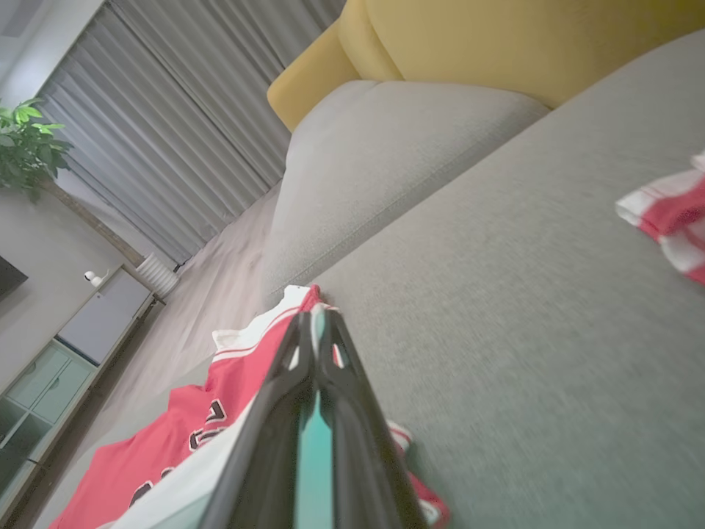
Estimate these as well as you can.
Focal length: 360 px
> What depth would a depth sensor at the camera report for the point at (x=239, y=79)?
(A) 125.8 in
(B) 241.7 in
(A) 125.8 in
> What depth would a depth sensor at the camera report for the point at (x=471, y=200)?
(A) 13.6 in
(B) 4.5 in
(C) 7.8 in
(A) 13.6 in
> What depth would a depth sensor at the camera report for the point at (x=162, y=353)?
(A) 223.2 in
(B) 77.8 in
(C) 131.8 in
(B) 77.8 in
